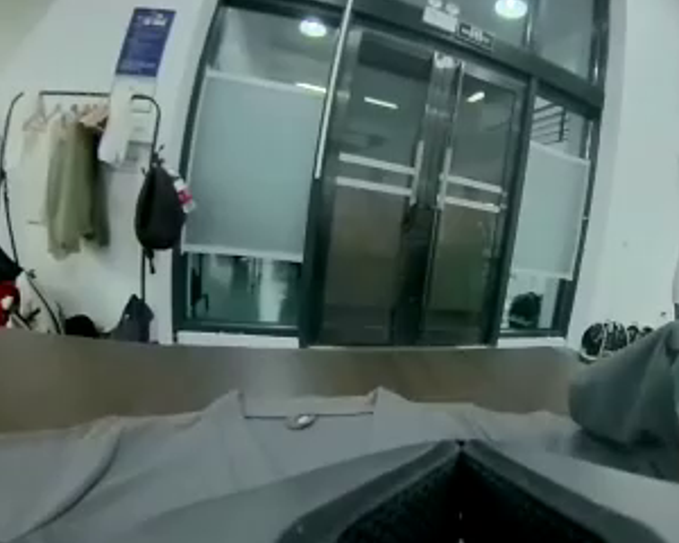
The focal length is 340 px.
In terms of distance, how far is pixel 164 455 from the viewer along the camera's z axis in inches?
12.81

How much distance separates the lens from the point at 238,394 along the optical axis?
0.444 meters

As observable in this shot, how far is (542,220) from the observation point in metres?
2.723

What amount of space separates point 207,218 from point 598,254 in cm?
328.4

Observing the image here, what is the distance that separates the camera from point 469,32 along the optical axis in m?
2.256

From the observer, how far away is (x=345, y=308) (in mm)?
2669

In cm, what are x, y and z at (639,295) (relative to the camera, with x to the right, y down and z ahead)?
(296.2, 25.3, 256.4)

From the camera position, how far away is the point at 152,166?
5.900ft

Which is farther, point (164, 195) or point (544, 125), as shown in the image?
point (544, 125)

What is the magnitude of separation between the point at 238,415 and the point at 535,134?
10.446 feet

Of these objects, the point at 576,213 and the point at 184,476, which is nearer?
the point at 184,476

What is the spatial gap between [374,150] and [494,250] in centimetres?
130.0

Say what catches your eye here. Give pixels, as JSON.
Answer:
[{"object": "grey sleeve", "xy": [641, 390]}]

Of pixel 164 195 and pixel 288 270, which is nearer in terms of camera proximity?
pixel 164 195

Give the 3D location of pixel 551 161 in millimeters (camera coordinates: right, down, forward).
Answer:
(1874, -1041, 2631)

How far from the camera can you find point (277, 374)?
0.539 m

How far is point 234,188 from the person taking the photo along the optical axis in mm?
2456

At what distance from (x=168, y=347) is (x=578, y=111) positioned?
364.2 centimetres
